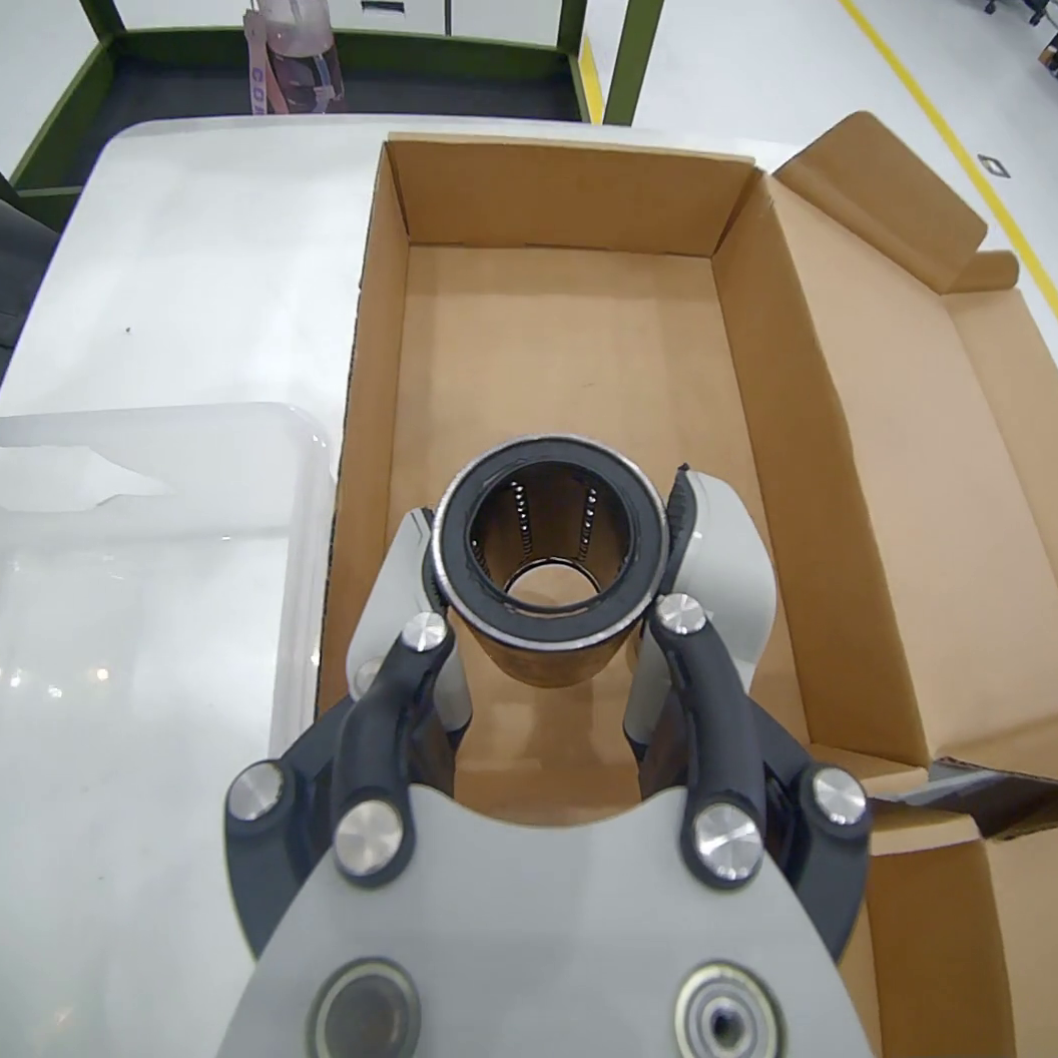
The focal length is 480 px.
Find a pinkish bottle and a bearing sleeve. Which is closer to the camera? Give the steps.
Pinkish bottle: pixel (292, 66), depth ≈ 51.8 cm
Bearing sleeve: pixel (556, 621), depth ≈ 9.8 cm
Comparison: 9.8 < 51.8
Answer: bearing sleeve
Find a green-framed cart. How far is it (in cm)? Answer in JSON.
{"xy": [445, 55], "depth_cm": 64.4}
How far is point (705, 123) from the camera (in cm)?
135.2
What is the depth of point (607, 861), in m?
0.06
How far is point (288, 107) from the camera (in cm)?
55.5
